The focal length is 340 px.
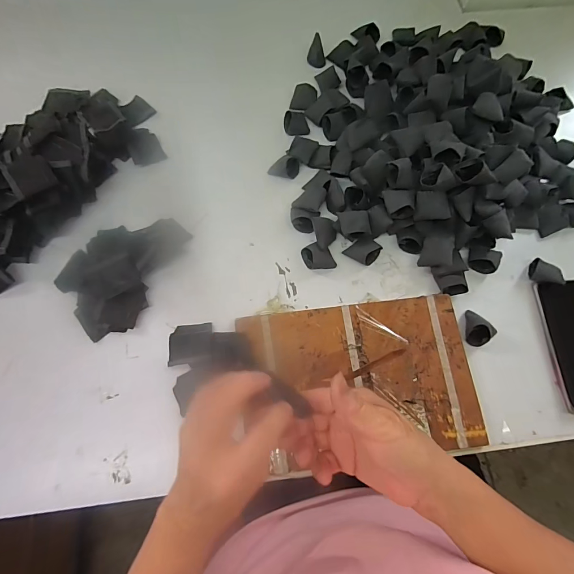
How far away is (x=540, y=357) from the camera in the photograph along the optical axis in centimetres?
42.2

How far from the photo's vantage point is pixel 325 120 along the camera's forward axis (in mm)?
511

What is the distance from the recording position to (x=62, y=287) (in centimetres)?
43.3

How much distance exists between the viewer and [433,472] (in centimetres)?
24.1

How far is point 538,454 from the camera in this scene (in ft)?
3.520

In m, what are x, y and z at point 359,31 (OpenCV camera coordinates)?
(0.122, -0.431, 0.572)

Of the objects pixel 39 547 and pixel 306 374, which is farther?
pixel 39 547

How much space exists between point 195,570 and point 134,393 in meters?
0.214

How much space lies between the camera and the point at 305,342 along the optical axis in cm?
41.2

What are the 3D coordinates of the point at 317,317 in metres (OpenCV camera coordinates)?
(0.038, 0.038, 0.422)

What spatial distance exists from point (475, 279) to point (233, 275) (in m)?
0.324

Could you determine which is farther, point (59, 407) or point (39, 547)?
point (39, 547)

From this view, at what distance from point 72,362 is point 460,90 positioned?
61.6 cm

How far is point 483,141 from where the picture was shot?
43.6 centimetres

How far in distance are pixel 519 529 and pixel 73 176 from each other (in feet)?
1.868

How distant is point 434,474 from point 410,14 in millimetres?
716

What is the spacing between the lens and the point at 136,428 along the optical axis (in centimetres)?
39.3

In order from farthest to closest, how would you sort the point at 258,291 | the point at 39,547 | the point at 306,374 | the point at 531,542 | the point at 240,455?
the point at 39,547 → the point at 258,291 → the point at 306,374 → the point at 531,542 → the point at 240,455

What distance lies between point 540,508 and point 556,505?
0.046 metres

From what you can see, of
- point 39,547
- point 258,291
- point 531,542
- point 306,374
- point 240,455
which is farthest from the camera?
point 39,547

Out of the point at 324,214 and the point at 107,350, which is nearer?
the point at 107,350

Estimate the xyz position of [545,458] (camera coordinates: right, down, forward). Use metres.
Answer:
(0.817, 0.543, 1.069)

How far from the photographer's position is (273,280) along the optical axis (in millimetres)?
449
